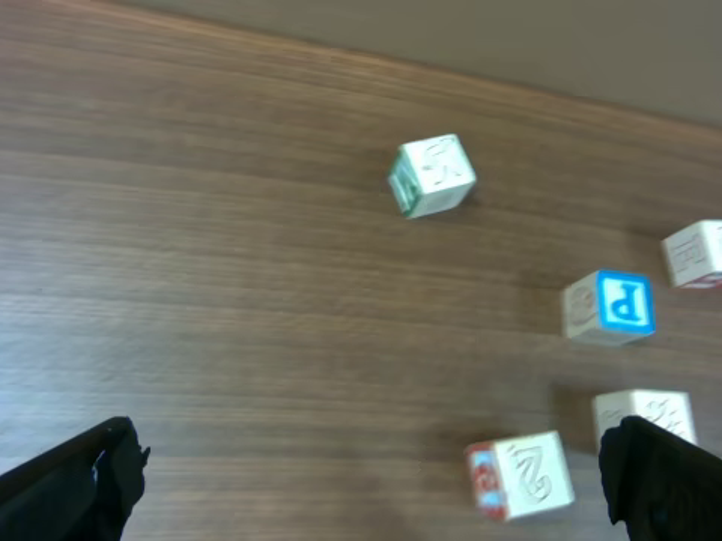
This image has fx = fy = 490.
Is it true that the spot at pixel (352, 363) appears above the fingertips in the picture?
Yes.

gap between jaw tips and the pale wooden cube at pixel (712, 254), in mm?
It measures 247 millimetres.

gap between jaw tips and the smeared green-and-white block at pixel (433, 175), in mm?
It measures 172 millimetres.

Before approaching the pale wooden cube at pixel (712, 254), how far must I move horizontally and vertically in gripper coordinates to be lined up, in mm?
It's 179 millimetres right and 34 millimetres down in the gripper's frame.

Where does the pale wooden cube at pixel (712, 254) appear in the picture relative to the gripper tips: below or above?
In the picture, the pale wooden cube at pixel (712, 254) is above the gripper tips.

